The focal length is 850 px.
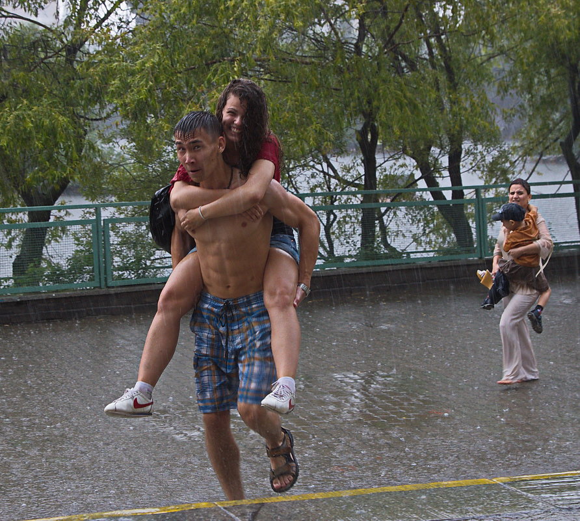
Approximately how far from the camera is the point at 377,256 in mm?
14656

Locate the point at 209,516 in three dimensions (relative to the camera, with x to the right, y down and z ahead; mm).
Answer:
(-323, 1019, 3377)

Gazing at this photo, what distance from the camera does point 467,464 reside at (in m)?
5.27

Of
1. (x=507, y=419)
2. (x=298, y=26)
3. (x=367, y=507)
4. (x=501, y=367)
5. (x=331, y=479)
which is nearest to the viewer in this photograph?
(x=367, y=507)

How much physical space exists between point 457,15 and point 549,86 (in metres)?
4.07

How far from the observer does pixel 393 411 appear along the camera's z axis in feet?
21.7

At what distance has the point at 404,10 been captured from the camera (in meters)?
14.6

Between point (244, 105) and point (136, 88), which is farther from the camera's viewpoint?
point (136, 88)

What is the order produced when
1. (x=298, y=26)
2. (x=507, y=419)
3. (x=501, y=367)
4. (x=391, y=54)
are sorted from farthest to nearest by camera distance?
1. (x=391, y=54)
2. (x=298, y=26)
3. (x=501, y=367)
4. (x=507, y=419)

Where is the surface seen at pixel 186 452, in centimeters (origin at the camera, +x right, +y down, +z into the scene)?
(-69, 128, 566)

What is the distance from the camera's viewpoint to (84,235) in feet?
42.4

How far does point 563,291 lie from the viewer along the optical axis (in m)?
13.9

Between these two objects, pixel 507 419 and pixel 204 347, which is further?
pixel 507 419

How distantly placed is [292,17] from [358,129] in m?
3.76

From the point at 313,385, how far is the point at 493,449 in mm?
2295

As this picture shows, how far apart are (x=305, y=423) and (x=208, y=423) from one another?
238 centimetres

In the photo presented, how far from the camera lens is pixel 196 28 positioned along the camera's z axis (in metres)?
13.3

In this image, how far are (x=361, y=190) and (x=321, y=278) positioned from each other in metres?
2.25

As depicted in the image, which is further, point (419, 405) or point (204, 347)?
point (419, 405)

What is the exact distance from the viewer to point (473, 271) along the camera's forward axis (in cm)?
1531

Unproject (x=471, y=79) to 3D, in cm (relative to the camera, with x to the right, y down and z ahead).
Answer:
(345, -345, 1612)

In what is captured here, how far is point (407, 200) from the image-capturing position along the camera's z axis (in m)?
15.2

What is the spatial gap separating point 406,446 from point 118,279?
8244mm
